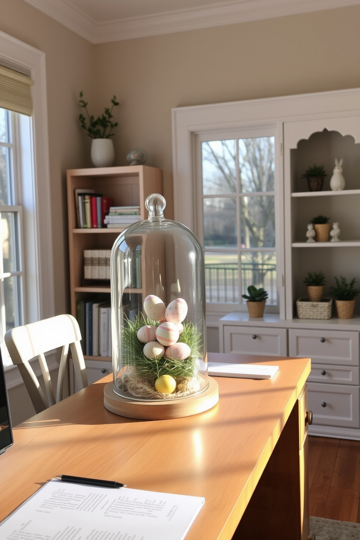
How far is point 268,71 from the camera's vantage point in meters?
3.36

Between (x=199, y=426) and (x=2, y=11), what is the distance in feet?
8.56

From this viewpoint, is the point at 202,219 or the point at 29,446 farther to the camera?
the point at 202,219

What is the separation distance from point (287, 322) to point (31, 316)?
1.61 metres

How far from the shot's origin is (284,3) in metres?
3.24

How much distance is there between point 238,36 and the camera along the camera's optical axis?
341 centimetres

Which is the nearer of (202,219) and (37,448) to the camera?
(37,448)

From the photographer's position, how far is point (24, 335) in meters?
1.77

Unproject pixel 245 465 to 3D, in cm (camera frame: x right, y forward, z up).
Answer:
(14, 111, -43)

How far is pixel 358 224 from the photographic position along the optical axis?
10.9ft

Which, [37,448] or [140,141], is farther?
[140,141]

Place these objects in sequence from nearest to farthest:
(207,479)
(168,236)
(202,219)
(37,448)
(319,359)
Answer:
(207,479) → (37,448) → (168,236) → (319,359) → (202,219)

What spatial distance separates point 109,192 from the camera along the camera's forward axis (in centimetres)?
376

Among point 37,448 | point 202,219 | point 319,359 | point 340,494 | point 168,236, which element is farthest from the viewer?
point 202,219

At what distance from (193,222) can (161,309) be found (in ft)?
7.19

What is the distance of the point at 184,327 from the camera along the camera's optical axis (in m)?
1.52

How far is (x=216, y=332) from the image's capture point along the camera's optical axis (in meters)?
3.63

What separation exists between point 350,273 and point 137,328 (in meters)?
2.26

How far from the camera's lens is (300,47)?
3279 millimetres

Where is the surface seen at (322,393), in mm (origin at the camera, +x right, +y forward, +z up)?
(878, 3125, -766)

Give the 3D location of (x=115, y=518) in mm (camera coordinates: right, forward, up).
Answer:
(-119, 931, -457)

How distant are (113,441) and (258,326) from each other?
2.08m

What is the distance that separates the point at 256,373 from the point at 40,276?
6.16 feet
